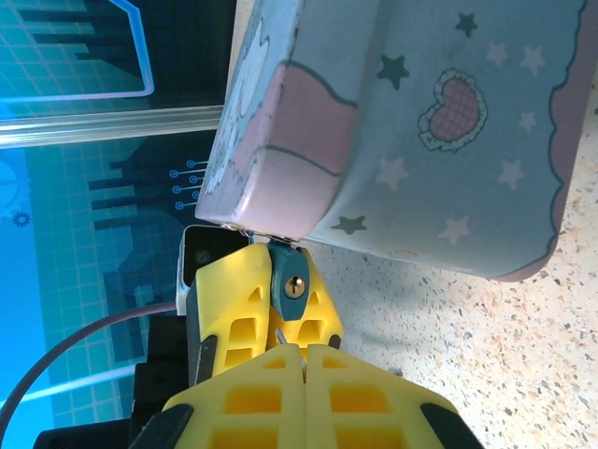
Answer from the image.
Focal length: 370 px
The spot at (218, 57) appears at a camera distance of six hundred seventy-five millimetres.
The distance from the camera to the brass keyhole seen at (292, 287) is one hundred thirty-six millimetres.
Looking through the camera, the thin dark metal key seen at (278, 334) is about one hundred forty-six millimetres away.
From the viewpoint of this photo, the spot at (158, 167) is seven hundred ninety-five millimetres away.
